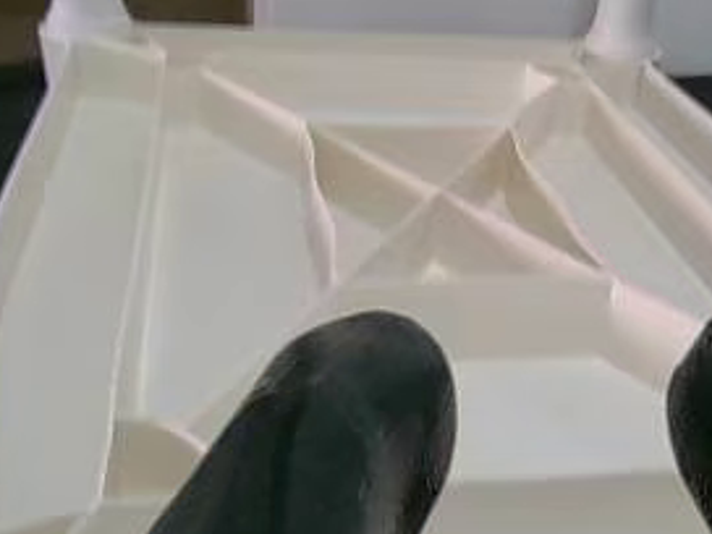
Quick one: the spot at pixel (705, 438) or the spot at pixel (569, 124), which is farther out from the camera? The spot at pixel (569, 124).
